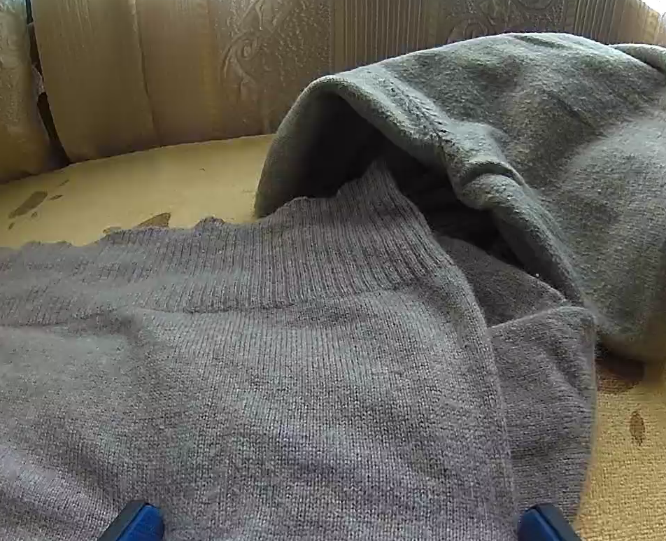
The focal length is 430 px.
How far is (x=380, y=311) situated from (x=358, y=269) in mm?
25

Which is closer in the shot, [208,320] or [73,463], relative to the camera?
[73,463]

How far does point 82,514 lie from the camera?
0.307 feet

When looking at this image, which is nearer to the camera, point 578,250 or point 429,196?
point 578,250

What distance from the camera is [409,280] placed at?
6.18 inches

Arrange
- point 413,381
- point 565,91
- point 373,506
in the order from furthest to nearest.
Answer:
point 565,91, point 413,381, point 373,506

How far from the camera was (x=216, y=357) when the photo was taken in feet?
0.438

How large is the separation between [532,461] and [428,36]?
0.309 metres

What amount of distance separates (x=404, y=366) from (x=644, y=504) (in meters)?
0.096

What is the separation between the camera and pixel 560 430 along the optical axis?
102mm

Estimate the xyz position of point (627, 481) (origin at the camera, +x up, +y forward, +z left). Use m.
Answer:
(-0.063, 0.106, -0.099)

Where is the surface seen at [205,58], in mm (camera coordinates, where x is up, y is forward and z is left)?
(173, 302, 97)

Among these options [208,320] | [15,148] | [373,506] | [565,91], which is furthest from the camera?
[15,148]

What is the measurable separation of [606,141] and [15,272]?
0.316m

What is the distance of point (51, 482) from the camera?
10.0cm

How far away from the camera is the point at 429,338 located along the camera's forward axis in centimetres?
13.2

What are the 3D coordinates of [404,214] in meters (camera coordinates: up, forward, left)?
(0.024, 0.178, -0.029)

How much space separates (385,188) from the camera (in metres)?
0.185

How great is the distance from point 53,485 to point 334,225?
151 mm

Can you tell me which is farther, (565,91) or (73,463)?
(565,91)

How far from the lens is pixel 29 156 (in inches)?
13.52

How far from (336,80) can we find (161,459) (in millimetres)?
167

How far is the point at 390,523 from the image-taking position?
0.089m
